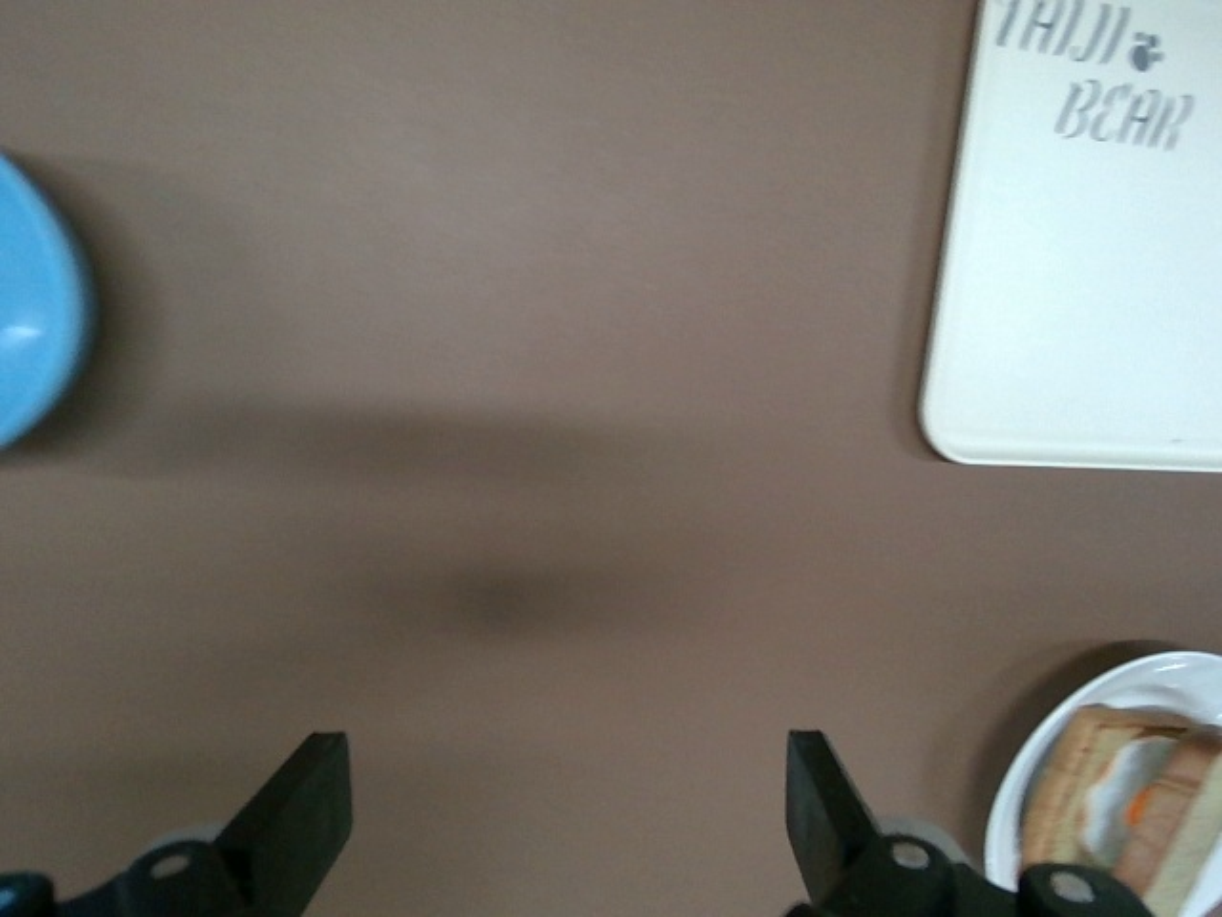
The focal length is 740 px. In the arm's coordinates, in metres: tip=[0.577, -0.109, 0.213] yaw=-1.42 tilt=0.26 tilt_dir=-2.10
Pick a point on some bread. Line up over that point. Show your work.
Bread: at (1173, 839)
Spot straight below the gripper: (508, 489)
Gap right in the picture ≈ 0.356 m
Gap up in the picture ≈ -0.210 m
Picture right, in the arm's axes = (cos(yaw), sin(yaw)) = (cos(-1.42), sin(-1.42)) = (0.150, -0.989)
Picture up, in the arm's axes = (-sin(yaw), cos(yaw)) = (0.989, 0.150)
Move = gap right × picture right + gap up × picture up = 0.356 × (0.150, -0.989) + (-0.210) × (0.989, 0.150) = (-0.154, -0.384) m
Goal = tip + move = (0.577, -0.109) + (-0.154, -0.384) = (0.423, -0.493) m
Length of the move = √((-0.154)² + (-0.384)²) = 0.414 m
Lined up to begin with (within 0.02 m)? 0.414 ≥ 0.02, so no
